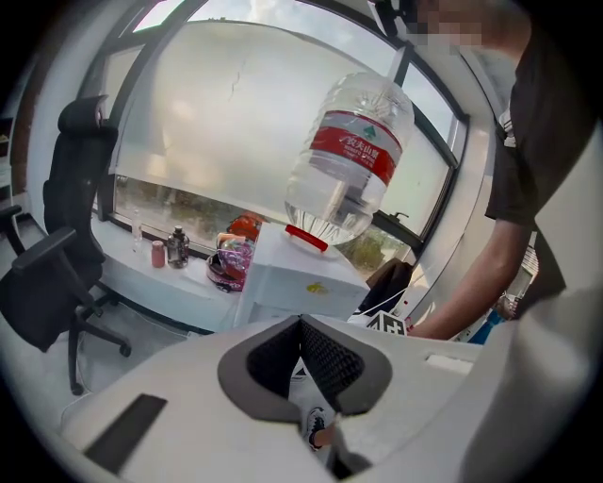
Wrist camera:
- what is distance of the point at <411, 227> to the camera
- I'd estimate 103.3 cm.
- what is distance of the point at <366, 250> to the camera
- I'd estimate 110.1 cm.
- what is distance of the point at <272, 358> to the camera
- I'd estimate 6.6 cm.
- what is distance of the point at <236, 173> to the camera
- I'd estimate 73.3 cm.
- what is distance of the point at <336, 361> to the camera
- I'd estimate 5.9 cm.
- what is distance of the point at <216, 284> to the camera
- I'd estimate 66.8 cm.
